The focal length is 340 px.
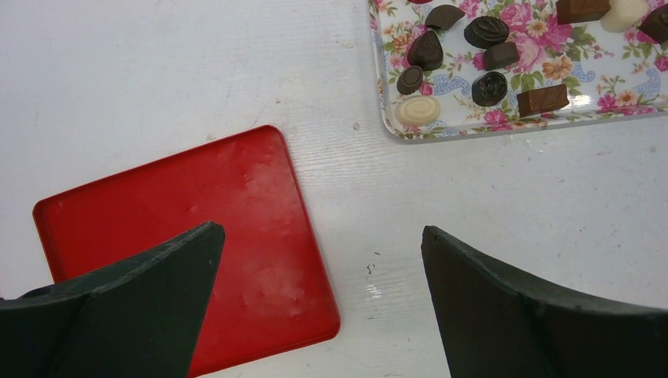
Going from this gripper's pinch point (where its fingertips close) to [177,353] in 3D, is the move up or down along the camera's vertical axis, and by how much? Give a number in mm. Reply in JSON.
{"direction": "down", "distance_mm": 34}

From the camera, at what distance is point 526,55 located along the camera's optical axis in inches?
11.74

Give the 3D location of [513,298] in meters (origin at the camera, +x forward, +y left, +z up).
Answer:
(0.074, -0.040, -0.023)

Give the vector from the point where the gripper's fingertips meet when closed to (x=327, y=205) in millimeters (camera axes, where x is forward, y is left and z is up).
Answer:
(164, -1, 6)

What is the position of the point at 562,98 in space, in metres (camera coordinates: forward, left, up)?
(0.285, -0.194, 0.081)

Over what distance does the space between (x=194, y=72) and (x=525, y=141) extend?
0.312 metres

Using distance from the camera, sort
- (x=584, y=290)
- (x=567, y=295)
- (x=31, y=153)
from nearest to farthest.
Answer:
1. (x=567, y=295)
2. (x=584, y=290)
3. (x=31, y=153)

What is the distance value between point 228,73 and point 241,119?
45mm

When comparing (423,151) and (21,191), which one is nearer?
(423,151)

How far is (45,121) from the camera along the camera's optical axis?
33.1cm

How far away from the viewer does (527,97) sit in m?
0.288

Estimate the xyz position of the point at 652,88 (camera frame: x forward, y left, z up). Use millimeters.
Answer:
(292, -278, 91)

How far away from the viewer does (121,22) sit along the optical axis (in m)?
0.327

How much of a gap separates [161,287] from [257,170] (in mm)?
226

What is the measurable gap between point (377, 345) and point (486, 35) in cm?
28.8

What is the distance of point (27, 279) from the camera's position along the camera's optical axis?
1.088 feet

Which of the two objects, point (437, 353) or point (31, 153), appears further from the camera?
point (31, 153)

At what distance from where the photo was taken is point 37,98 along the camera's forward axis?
0.332m

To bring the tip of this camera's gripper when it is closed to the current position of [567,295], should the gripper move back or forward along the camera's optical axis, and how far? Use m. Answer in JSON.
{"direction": "back", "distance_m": 0.075}

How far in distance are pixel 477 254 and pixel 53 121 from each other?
0.400 metres

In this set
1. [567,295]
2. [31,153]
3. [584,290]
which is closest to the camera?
[567,295]

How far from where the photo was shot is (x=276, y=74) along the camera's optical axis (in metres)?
0.317

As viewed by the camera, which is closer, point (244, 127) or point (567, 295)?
point (567, 295)

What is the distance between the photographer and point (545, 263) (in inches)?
11.84

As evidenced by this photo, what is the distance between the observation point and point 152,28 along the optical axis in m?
0.325

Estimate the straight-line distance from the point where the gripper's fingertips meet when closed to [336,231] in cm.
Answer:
16.5

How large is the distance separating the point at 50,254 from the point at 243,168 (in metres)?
0.208
